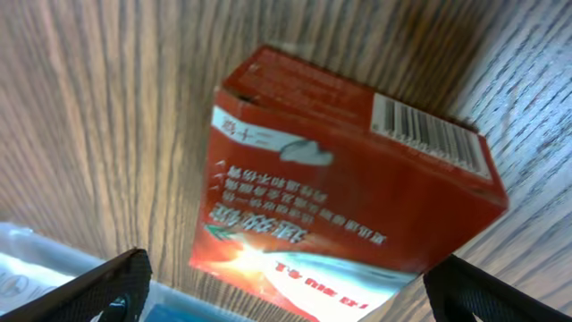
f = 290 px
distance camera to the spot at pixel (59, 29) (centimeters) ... 10.2
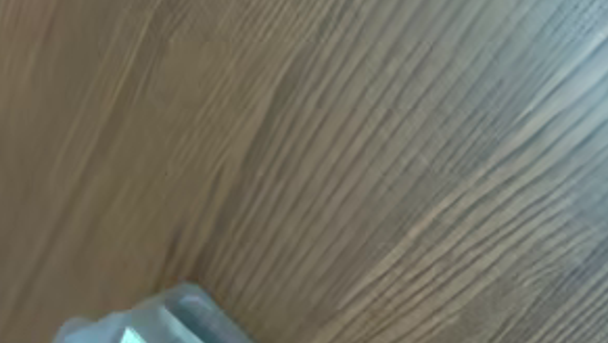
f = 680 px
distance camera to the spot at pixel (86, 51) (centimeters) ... 50.1
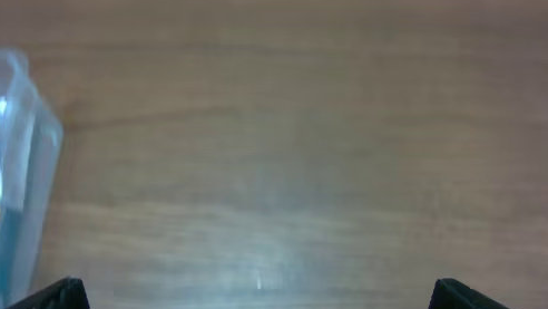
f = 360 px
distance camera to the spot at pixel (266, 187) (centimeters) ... 36.4
